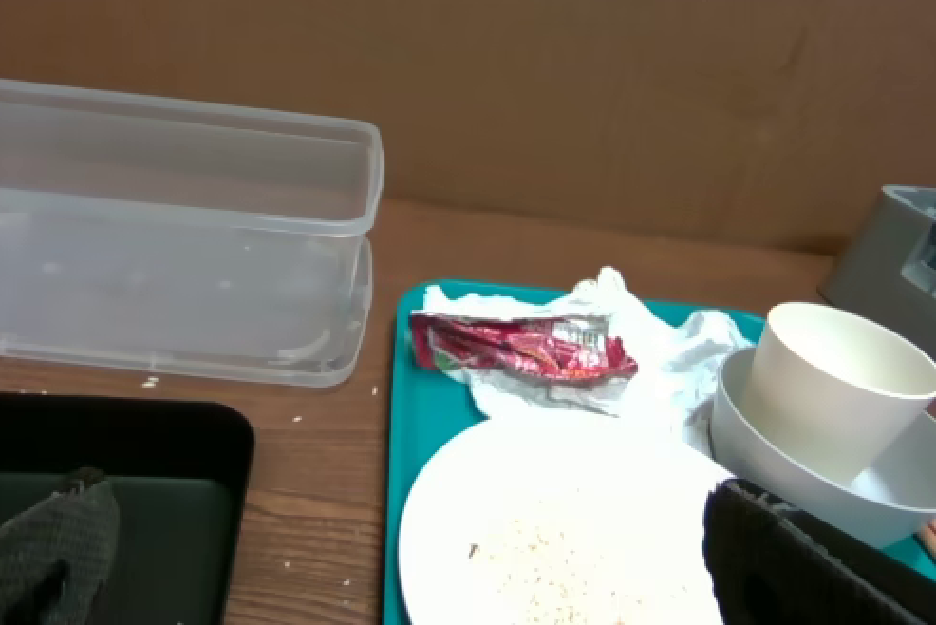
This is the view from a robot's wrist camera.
fingers to the white napkin at (663, 399) how far
Estimated at 327 millimetres.

Side offset from my fingertips to the red snack wrapper at (557, 350)?
86 millimetres right.

What distance is the bowl at (916, 483) from the robot's fingertips?
approx 352 millimetres

